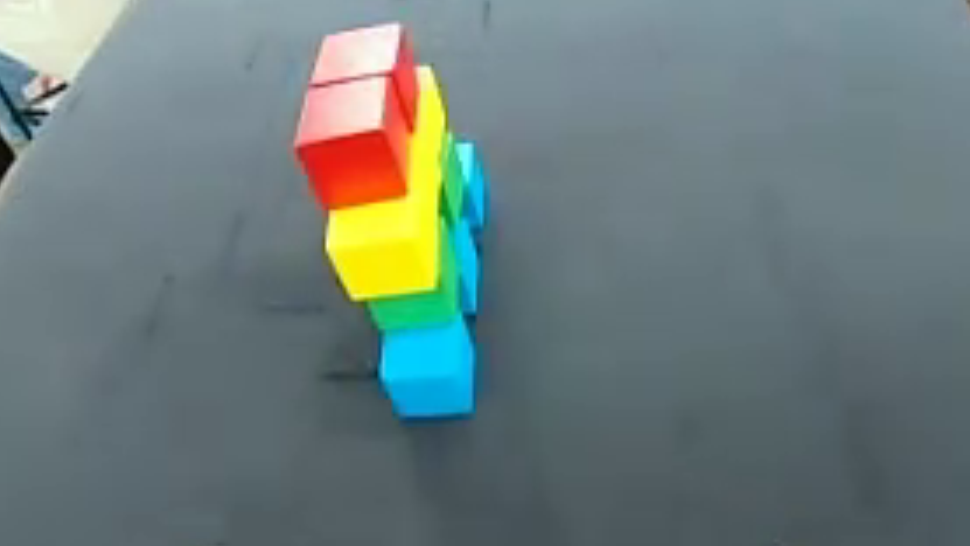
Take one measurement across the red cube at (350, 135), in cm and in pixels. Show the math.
True size ~ 4.1 cm
Opposite edges: (340, 81), (364, 201)
Size in the image = sqrt((364 - 340)**2 + (201 - 81)**2) = 122 px
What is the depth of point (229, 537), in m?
0.272
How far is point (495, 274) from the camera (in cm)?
33.0
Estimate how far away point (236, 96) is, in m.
0.452
